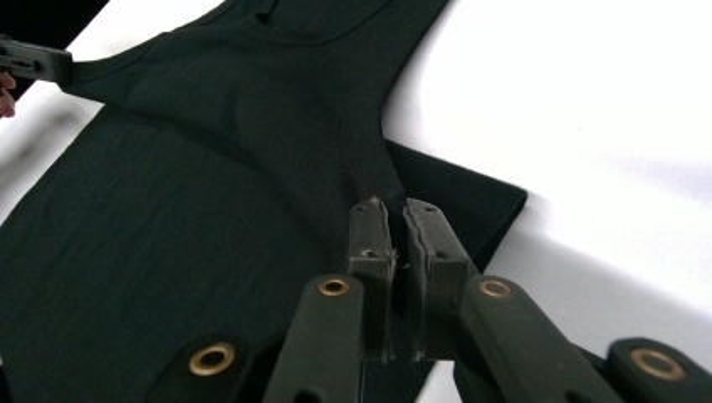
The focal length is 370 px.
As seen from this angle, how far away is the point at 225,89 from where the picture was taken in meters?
0.24

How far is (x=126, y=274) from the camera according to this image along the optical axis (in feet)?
0.72

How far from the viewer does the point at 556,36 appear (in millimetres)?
166

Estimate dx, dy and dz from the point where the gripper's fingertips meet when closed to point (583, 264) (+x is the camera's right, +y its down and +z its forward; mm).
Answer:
(68, 15, 9)

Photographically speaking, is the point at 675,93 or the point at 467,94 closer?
the point at 675,93

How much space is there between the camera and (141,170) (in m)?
0.26

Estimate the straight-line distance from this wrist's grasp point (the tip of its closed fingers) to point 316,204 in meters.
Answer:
0.07

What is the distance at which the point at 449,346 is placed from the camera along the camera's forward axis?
0.247 ft

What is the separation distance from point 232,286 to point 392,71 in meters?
0.14

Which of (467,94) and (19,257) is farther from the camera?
(19,257)

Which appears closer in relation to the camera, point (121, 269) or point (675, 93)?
point (675, 93)

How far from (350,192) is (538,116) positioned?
86mm

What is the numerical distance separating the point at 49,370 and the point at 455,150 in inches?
10.25

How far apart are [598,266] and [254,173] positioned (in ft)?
0.55

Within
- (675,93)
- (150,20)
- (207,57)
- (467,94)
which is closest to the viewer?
(675,93)

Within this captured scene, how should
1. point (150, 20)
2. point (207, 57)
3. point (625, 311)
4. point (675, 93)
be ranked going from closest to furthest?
point (625, 311) → point (675, 93) → point (207, 57) → point (150, 20)

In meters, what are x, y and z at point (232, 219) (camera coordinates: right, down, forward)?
(-0.067, 0.010, 0.200)

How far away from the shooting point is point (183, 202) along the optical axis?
0.23 metres

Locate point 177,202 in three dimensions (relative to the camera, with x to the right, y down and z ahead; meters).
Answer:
(-0.112, 0.001, 0.229)

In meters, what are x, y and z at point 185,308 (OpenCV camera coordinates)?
(-0.087, 0.055, 0.187)

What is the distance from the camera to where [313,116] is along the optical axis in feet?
0.66

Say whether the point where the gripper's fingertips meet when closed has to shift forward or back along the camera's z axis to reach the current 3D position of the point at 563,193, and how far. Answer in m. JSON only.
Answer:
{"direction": "forward", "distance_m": 0.022}

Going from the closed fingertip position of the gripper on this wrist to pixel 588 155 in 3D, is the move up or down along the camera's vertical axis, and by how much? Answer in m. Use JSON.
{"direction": "up", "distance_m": 0.024}

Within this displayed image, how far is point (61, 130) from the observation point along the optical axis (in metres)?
0.37

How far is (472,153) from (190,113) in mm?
195

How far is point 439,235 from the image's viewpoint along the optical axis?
0.08 metres
